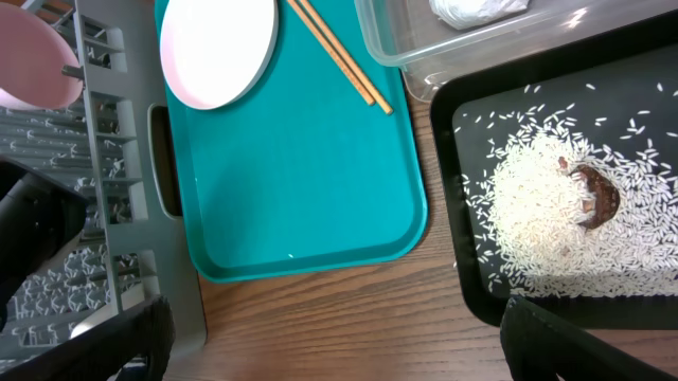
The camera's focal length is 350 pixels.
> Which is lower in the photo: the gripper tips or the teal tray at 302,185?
the gripper tips
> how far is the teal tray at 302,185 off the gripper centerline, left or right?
38 mm left
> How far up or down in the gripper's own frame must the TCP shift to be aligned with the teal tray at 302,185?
79 mm down
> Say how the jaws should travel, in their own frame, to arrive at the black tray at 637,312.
205 mm right; 103 mm down; 107 mm forward
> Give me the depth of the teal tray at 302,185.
370 mm
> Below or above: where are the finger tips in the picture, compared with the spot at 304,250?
below
